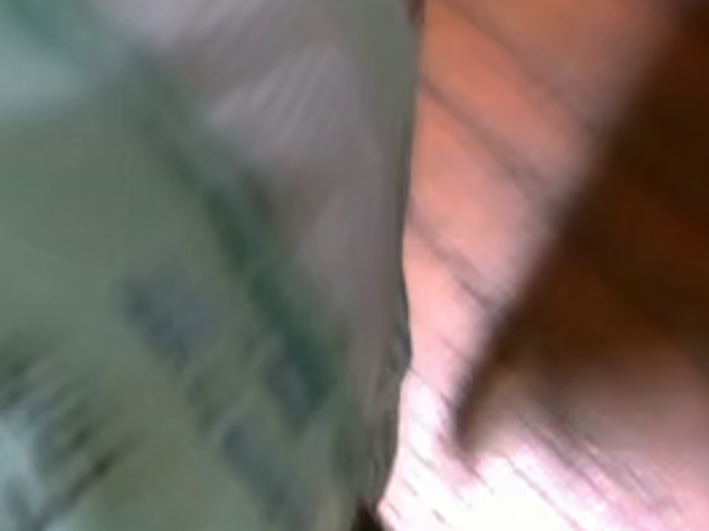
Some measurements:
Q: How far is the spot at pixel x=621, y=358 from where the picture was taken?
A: 12.6 centimeters
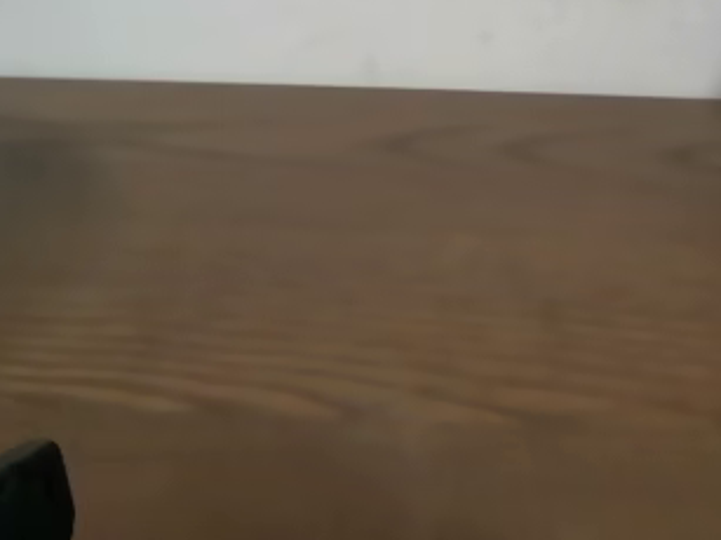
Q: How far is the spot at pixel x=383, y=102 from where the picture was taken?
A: 57.7 centimeters
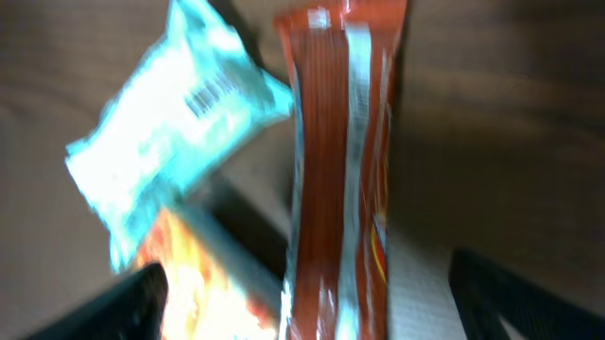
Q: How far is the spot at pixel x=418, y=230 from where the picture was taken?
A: 12.4 centimeters
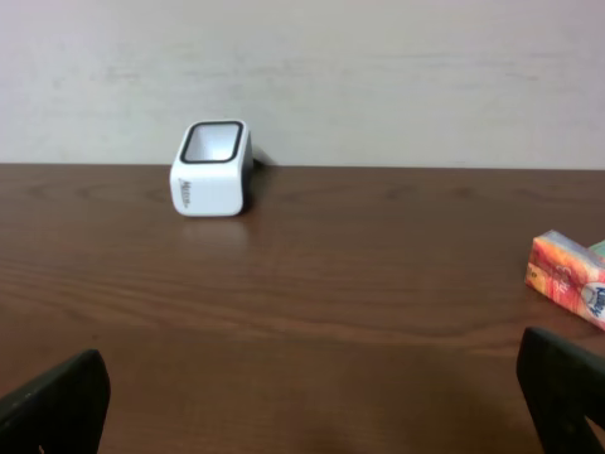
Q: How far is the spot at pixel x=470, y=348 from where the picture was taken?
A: 31.0 centimeters
